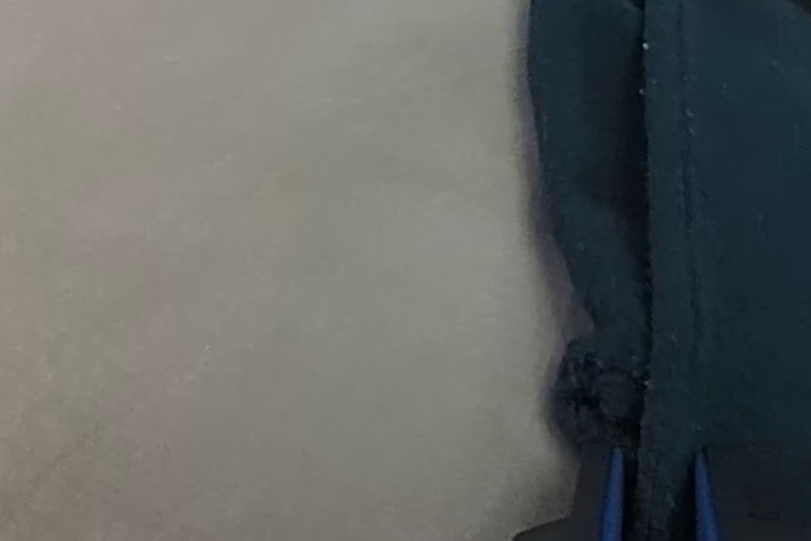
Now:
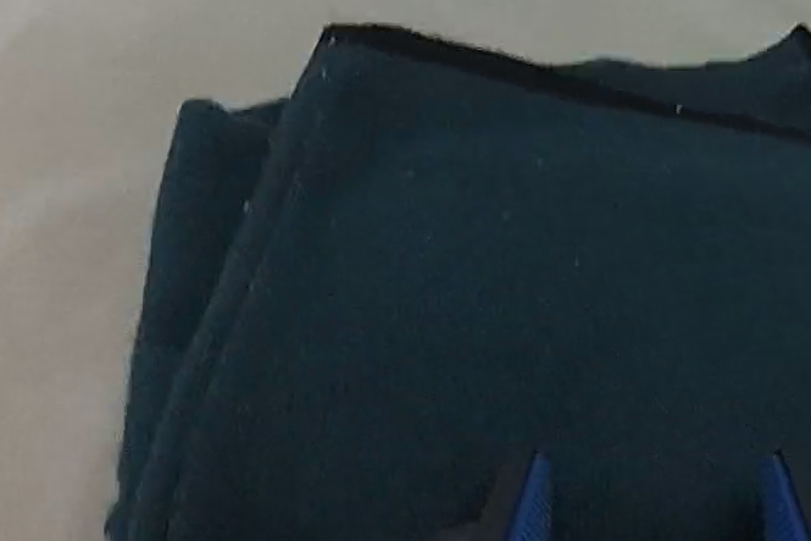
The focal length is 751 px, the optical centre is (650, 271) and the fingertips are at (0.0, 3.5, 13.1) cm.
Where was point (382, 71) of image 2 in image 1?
out of view
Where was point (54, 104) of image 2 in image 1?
out of view
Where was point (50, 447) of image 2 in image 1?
[458, 276]
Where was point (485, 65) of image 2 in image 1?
out of view
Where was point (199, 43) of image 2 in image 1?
out of view
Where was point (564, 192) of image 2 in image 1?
out of view
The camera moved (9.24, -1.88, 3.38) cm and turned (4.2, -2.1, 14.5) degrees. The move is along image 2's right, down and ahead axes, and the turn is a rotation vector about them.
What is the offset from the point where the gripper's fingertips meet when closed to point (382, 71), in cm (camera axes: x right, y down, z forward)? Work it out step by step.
In image 1: out of view, so can't triangulate
Estimated depth ~ 21.2 cm
Right of the camera ~ -8.1 cm
Down from the camera ~ -6.1 cm
From the fingertips = (right, down, depth) - fingertips = (-8.1, -6.1, 21.2) - (0.0, 3.5, 13.1) = (-8.1, -9.6, 8.1) cm
Between the fingers? no
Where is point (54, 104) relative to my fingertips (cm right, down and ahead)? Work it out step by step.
In image 1: out of view, so can't triangulate
Estimated depth ~ 18.7 cm
Right of the camera ~ -19.9 cm
Down from the camera ~ -5.6 cm
From the fingertips = (right, down, depth) - fingertips = (-19.9, -5.6, 18.7) - (0.0, 3.5, 13.1) = (-19.9, -9.1, 5.6) cm
Between the fingers? no
